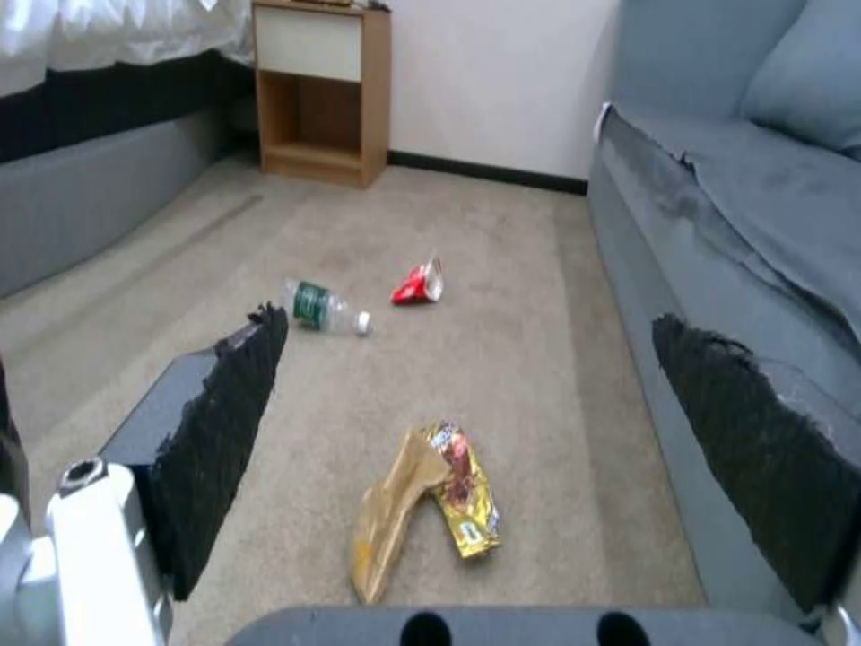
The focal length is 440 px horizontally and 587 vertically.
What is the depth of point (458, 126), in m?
1.734
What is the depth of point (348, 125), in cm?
169.6
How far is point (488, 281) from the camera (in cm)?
109.5
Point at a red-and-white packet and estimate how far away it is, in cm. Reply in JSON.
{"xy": [422, 285], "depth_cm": 96.8}
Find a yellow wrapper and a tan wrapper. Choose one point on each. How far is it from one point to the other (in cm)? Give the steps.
Yellow wrapper: pixel (465, 499), depth ~ 57.4 cm
Tan wrapper: pixel (420, 469), depth ~ 56.7 cm
Offset across the image ~ 6.6 cm
Depth offset = 57.4 - 56.7 = 0.7 cm
Straight-line distance = sqrt(offset across the image**2 + depth offset**2) = sqrt(6.6**2 + 0.7**2) = 6.6 cm
